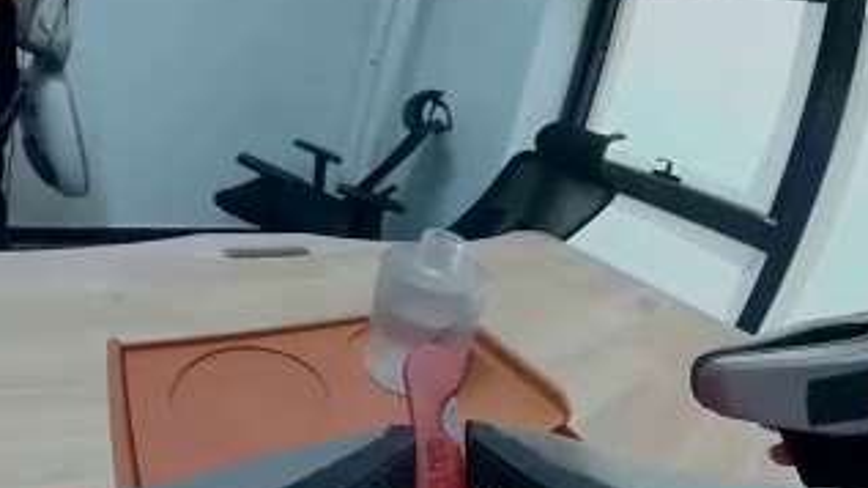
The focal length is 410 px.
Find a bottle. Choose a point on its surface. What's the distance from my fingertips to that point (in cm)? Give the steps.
Where the fingertips would meet: pixel (449, 413), depth ~ 11.0 cm
Bottle: pixel (428, 283), depth ~ 21.3 cm
Forward = object depth - fingertip depth = 21.3 - 11.0 = 10.3 cm
Right of the fingertips ~ -0.4 cm
Down from the fingertips ~ -2.2 cm
Straight-line distance = sqrt(forward**2 + right**2 + down**2) = sqrt(10.3**2 + (-0.4)**2 + (-2.2)**2) = 10.5 cm
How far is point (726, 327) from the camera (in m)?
0.651
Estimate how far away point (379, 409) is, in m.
0.212
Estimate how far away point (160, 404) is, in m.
0.170
